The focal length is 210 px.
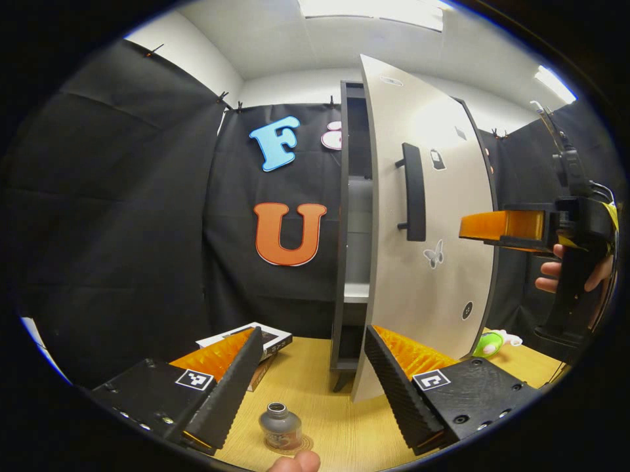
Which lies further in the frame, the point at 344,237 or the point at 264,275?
the point at 264,275

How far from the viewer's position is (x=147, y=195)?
596mm

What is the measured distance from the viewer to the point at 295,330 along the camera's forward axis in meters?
0.809

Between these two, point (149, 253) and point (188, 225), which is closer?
point (149, 253)

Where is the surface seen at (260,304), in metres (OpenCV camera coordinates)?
(-0.233, 0.333, 0.836)

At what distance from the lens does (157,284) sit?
63.1cm

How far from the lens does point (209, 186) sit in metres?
0.865

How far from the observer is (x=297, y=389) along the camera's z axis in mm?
414

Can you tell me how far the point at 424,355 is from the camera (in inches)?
3.42

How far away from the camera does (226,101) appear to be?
2.875 feet

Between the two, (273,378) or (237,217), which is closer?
(273,378)

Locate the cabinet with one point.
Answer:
[354, 196]

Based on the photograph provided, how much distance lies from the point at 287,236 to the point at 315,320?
40.9cm

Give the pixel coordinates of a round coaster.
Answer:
[297, 446]

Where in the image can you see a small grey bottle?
[280,426]

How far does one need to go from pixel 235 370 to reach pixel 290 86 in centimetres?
159.9

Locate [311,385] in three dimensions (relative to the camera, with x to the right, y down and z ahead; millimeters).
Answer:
(-13, 465, 440)

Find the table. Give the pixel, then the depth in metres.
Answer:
(324, 375), 0.491 metres

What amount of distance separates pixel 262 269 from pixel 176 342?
0.575 metres

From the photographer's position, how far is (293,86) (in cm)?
107.9

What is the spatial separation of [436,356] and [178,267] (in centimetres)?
88.7

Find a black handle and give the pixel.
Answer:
(412, 192)
